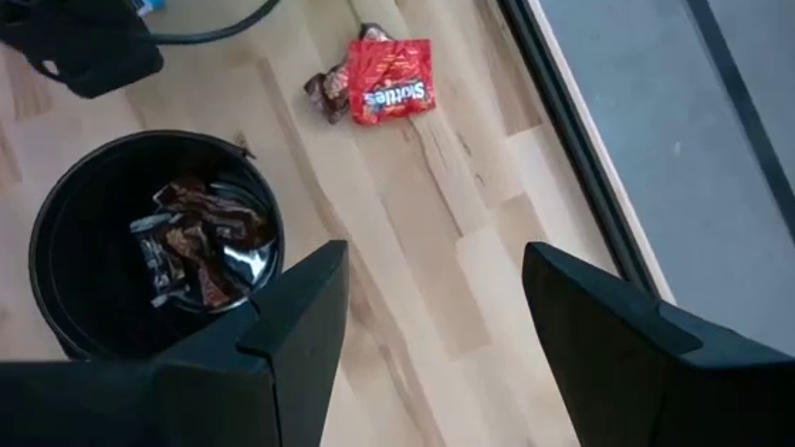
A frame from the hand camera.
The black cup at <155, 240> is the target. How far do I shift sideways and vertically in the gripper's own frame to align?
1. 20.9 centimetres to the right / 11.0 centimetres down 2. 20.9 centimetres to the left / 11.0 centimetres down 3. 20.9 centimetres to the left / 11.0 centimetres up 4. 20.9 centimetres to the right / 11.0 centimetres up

2

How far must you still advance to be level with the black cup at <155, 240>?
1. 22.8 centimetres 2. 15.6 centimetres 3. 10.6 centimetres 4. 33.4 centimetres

1

